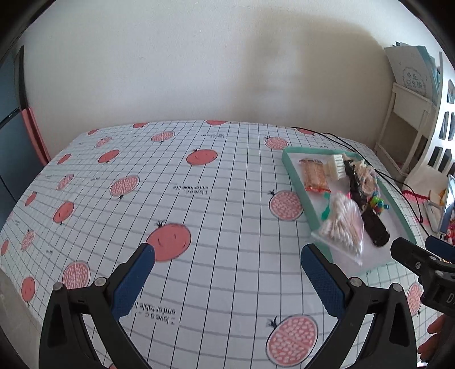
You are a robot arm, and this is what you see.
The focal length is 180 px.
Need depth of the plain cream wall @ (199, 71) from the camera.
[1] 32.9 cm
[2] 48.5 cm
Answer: 2
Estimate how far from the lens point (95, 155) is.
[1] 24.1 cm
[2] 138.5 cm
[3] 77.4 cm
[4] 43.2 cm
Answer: 4
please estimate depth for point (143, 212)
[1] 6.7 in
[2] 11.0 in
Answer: 2
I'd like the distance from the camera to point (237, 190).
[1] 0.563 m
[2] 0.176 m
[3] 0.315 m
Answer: 3
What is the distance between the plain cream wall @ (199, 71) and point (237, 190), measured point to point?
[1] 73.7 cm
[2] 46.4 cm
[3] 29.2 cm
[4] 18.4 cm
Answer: 2
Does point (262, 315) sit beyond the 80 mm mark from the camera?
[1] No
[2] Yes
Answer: 2
